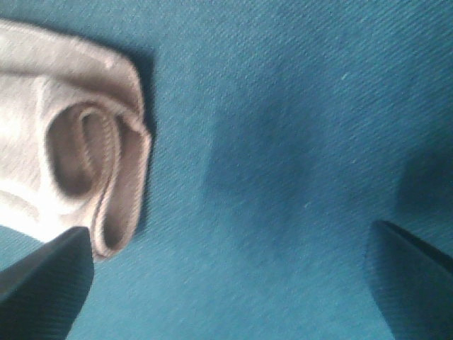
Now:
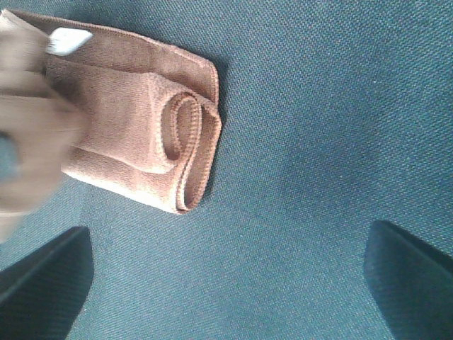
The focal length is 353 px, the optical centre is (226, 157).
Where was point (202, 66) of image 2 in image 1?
[117, 64]
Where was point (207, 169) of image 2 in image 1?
[137, 198]
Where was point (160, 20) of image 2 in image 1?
[64, 5]
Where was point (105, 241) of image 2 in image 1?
hidden
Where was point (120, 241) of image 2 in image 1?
hidden
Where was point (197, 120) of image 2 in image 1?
[111, 137]
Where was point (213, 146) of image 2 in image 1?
[141, 169]
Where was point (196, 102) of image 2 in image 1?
[104, 114]
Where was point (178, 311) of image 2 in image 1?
out of view
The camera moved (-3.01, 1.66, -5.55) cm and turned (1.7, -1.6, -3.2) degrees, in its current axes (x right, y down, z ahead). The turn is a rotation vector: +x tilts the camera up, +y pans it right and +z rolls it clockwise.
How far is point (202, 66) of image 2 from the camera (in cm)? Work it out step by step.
In image 1: (117, 64)
Lens distortion: small
With the camera's turn undone = (117, 64) rotated by (-1.7, 1.6, 3.2) degrees = (133, 70)
Parallax in x = 133 − 202 = -69 px
Pixels from centre = 133 − 226 = -93 px
Depth = (focal length × move right − pixels from centre × move ahead) ÷ parallax = (353 × (-3.01) − (-93) × (-5.55)) ÷ (-69) = (-1062.53 − 516.15) ÷ (-69) = -1578.68 ÷ (-69) = 22.9 cm
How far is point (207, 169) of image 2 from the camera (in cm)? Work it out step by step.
In image 1: (137, 198)
Lens distortion: small
With the camera's turn undone = (137, 198) rotated by (-1.7, 1.6, 3.2) degrees = (145, 204)
Parallax in x = 145 − 207 = -62 px
Pixels from centre = 145 − 226 = -81 px
Depth = (focal length × move right − pixels from centre × move ahead) ÷ parallax = (353 × (-3.01) − (-81) × (-5.55)) ÷ (-62) = (-1062.53 − 449.55) ÷ (-62) = -1512.08 ÷ (-62) = 24.4 cm
